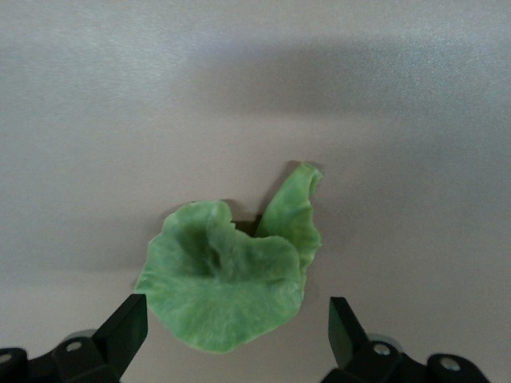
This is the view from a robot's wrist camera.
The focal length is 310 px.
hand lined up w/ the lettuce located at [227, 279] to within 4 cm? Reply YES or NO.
YES
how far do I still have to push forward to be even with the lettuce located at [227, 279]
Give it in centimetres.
That'd be 1.3 cm.
